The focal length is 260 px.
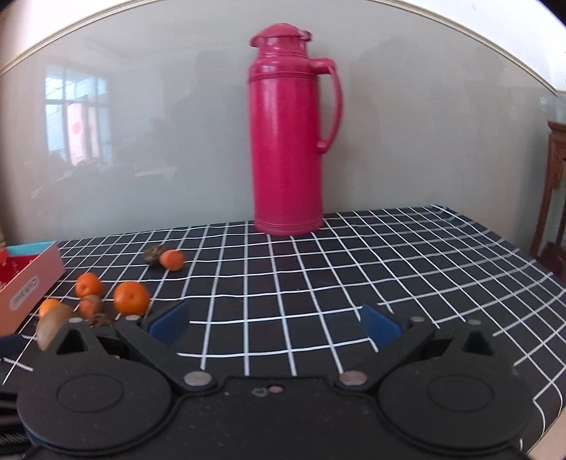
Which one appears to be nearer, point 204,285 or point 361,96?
point 204,285

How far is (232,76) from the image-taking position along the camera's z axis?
459 mm

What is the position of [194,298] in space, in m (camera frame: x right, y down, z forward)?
(-0.101, 0.070, 0.304)

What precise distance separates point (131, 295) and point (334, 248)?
0.995 feet

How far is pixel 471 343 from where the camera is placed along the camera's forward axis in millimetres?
69

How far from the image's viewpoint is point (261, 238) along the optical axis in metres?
0.462

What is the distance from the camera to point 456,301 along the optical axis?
0.865 ft

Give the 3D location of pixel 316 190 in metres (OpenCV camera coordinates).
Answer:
(0.068, -0.090, 0.462)

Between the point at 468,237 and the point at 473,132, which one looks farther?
the point at 473,132

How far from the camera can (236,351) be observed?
227 millimetres

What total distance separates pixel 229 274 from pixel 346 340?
0.614 feet

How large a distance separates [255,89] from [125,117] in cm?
29.7

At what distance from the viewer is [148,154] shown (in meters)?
0.497

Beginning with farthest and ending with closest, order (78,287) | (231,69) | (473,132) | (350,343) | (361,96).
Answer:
1. (473,132)
2. (361,96)
3. (231,69)
4. (78,287)
5. (350,343)

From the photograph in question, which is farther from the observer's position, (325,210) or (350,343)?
(325,210)

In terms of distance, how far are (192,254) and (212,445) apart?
397 millimetres

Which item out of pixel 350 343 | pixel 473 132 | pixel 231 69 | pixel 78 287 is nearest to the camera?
pixel 350 343

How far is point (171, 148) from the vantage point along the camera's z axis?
499 millimetres

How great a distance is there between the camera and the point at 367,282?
32.2cm

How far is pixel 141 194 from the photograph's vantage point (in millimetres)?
524

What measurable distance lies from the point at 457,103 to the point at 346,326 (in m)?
0.682

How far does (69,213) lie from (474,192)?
3.718 feet

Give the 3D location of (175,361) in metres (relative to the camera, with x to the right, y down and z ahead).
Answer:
(-0.028, 0.032, 0.062)
